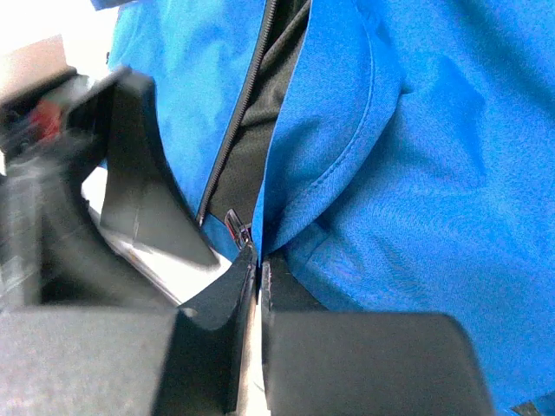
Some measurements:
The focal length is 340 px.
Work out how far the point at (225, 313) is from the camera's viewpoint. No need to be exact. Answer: About 0.07 meters.
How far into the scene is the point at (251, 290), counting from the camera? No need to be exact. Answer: About 0.09 meters.
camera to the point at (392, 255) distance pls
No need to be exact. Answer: About 0.17 meters.
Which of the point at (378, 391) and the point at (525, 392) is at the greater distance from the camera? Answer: The point at (525, 392).
